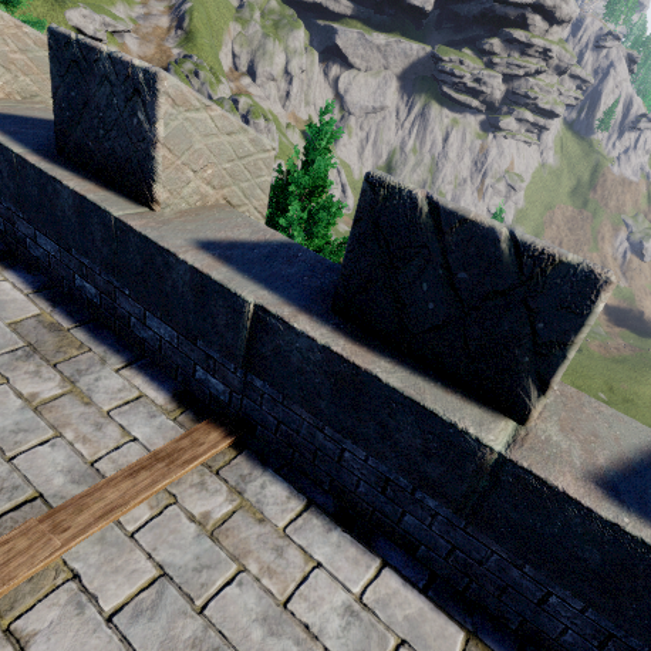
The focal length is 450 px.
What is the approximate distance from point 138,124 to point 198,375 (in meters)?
1.84

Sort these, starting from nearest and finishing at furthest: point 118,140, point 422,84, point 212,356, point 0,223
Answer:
point 212,356, point 118,140, point 0,223, point 422,84

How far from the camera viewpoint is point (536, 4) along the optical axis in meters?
66.0

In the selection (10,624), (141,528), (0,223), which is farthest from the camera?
(0,223)

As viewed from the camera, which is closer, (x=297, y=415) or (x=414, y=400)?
(x=414, y=400)

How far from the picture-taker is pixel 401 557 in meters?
2.77

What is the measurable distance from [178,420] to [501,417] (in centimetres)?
219

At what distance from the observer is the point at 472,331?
2.34 m

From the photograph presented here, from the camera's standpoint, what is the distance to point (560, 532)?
2106 mm

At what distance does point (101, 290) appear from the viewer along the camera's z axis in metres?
3.86

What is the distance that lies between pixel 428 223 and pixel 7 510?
105 inches

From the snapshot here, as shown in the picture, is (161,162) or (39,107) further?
(39,107)

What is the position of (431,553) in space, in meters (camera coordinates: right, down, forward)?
(0.63, 1.33, 2.68)

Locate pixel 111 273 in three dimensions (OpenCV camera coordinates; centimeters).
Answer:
(-162, -41, 366)

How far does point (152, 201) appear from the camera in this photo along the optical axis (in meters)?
3.51

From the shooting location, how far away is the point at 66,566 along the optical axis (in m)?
2.46

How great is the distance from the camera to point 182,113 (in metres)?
3.27

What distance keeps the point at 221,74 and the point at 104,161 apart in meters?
64.7

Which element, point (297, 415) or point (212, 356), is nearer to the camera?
point (297, 415)

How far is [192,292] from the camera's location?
10.2 feet

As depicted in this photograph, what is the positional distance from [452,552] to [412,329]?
1281mm

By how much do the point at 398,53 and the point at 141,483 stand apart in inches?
3363

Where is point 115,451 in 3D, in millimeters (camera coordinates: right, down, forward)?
(-1283, 774, 3013)
